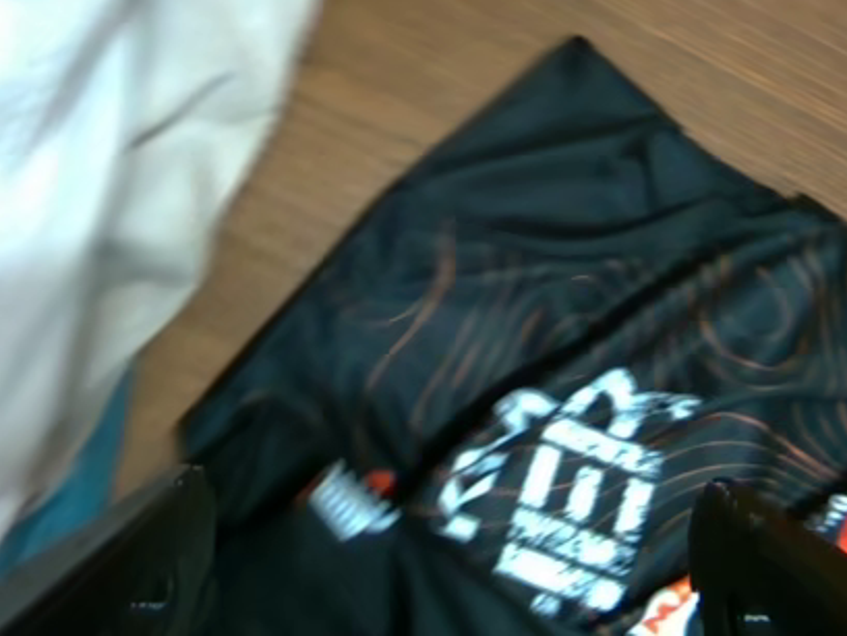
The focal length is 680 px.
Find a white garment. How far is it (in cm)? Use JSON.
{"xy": [48, 34], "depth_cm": 16.4}
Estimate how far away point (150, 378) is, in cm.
24.3
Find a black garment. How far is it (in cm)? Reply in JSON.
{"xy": [595, 328], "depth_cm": 28.4}
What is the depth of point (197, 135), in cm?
21.5
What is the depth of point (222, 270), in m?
0.255
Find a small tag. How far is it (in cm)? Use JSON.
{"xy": [353, 510], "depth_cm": 25.0}
